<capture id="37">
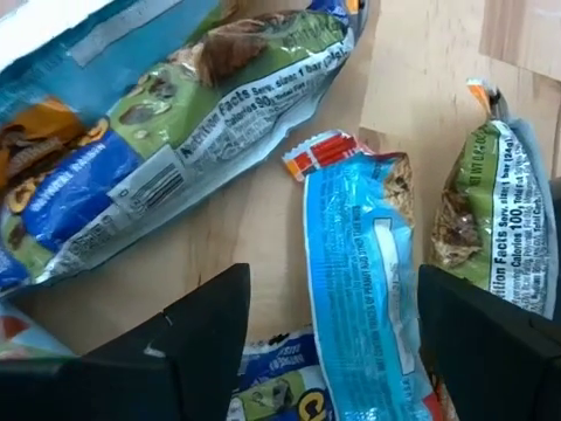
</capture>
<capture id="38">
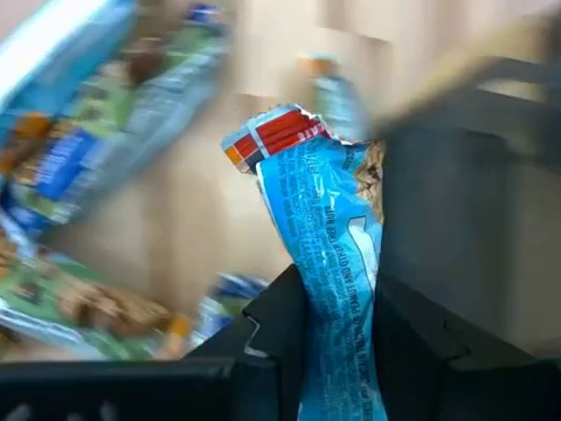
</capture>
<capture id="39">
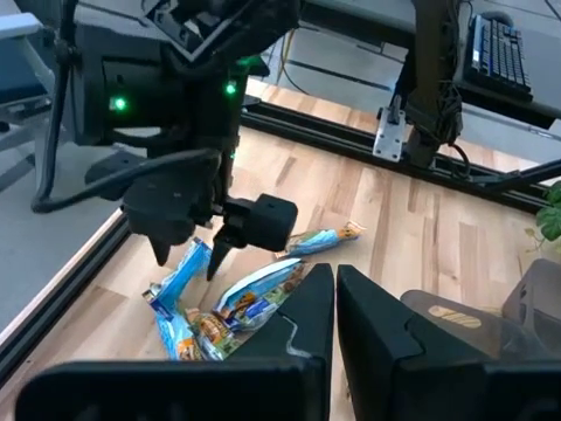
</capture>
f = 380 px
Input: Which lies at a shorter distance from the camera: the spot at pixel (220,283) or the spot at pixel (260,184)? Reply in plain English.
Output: Of the spot at pixel (220,283) and the spot at pixel (260,184), the shallower in depth is the spot at pixel (220,283).
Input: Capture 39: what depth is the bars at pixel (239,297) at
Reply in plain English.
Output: The depth of the bars at pixel (239,297) is 434 millimeters.
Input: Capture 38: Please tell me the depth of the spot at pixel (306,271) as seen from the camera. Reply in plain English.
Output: From the lens, the spot at pixel (306,271) is about 86 millimeters away.
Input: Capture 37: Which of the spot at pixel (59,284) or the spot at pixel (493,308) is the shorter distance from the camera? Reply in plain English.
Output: Out of the spot at pixel (59,284) and the spot at pixel (493,308), closest to the camera is the spot at pixel (493,308).
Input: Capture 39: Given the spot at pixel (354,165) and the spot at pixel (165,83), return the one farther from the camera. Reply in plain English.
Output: Between the spot at pixel (354,165) and the spot at pixel (165,83), the object deeper in the scene is the spot at pixel (354,165).
